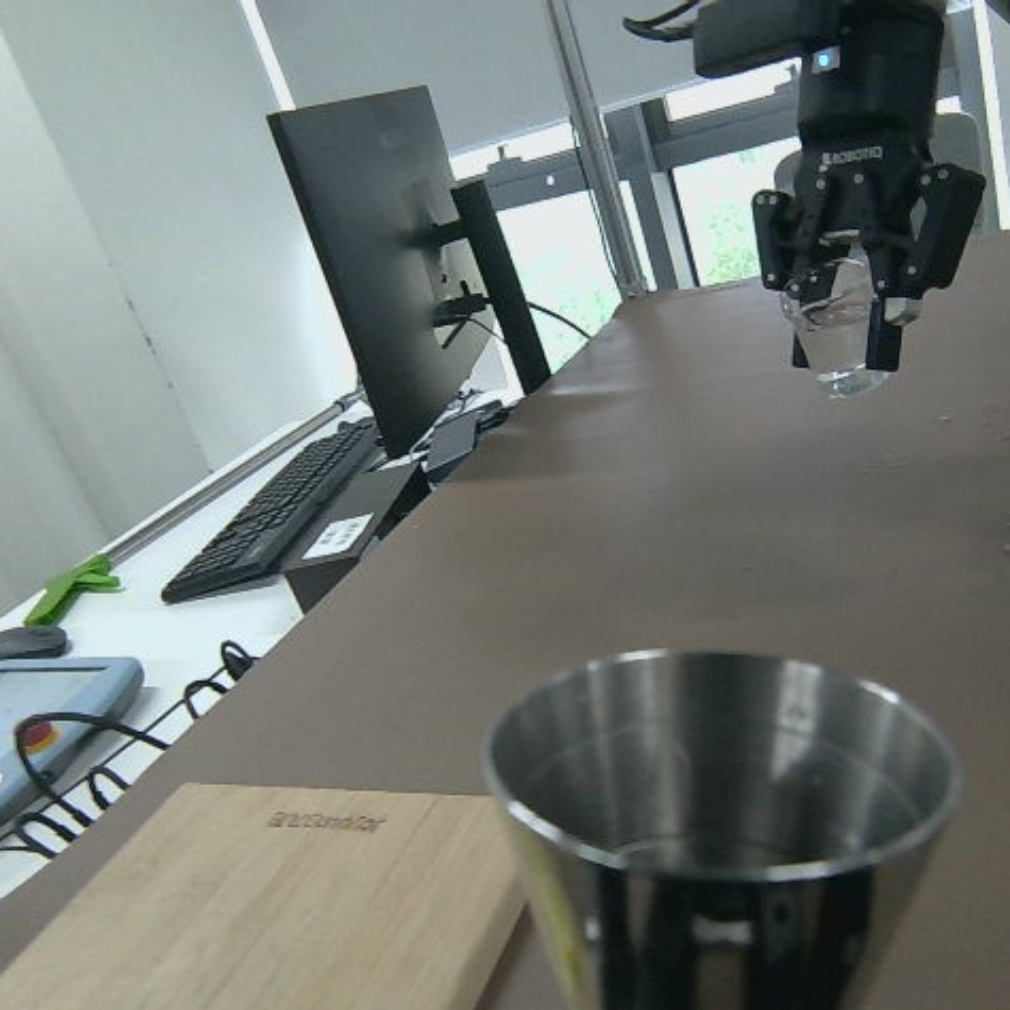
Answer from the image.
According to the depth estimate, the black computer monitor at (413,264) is 106.6 centimeters from the camera.
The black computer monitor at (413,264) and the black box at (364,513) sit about 27.4 centimeters from each other.
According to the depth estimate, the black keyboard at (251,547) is 113.9 centimeters from the camera.
